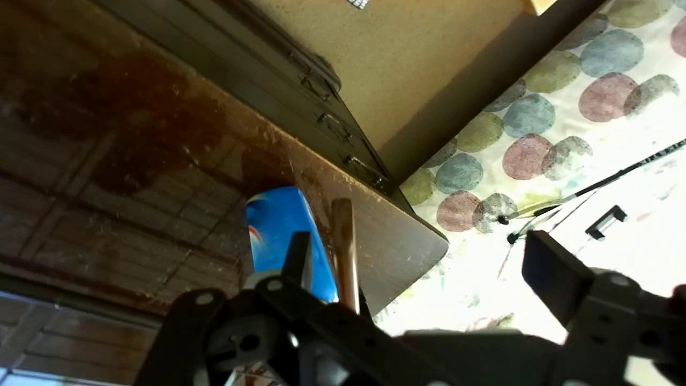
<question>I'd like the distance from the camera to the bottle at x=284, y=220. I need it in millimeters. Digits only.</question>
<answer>405</answer>
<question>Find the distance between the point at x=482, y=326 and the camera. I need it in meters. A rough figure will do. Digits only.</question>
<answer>1.67</answer>
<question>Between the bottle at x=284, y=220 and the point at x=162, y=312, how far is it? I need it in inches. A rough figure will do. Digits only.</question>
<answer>10</answer>
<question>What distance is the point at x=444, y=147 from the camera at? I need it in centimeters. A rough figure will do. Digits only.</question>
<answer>139</answer>
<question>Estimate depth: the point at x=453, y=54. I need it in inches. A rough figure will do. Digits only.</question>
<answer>52</answer>
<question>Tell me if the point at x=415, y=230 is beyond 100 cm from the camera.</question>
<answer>No.</answer>
